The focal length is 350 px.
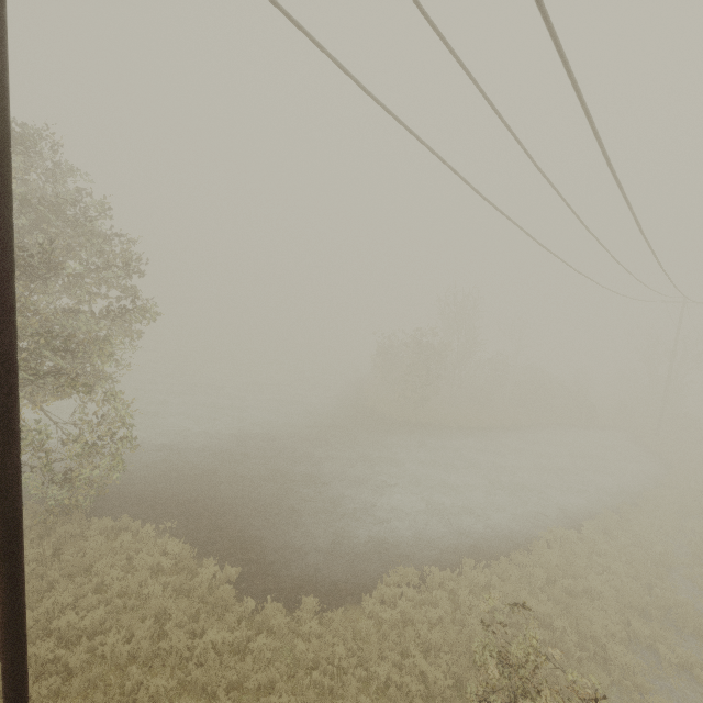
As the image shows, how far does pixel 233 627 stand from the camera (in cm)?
858

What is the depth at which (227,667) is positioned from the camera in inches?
301

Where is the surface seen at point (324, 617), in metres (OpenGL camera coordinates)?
(-0.71, -6.98, -9.21)

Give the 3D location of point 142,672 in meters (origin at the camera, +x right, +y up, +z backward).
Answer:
(-4.27, -6.56, -7.17)

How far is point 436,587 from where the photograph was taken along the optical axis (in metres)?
10.5

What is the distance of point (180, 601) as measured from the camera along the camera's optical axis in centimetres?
835

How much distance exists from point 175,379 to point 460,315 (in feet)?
80.7

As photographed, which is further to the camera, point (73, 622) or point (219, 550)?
point (219, 550)

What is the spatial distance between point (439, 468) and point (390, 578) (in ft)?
32.0

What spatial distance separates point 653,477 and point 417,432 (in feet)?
49.3

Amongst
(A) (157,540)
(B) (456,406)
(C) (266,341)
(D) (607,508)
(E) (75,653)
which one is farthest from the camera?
(C) (266,341)

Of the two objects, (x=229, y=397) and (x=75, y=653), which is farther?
(x=229, y=397)

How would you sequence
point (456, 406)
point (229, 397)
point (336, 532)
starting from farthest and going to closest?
point (456, 406) → point (229, 397) → point (336, 532)

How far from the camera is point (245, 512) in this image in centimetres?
1305

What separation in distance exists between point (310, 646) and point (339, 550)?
4.03 metres

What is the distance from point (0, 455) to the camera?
346 centimetres

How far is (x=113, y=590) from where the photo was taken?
8.70m

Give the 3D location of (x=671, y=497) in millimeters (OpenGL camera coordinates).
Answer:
(17080, -7764, -18750)

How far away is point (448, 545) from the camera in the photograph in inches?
510

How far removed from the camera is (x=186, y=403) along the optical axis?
23562mm

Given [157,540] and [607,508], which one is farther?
[607,508]

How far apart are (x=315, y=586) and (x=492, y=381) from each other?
30445mm

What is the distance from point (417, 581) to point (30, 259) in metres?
12.8
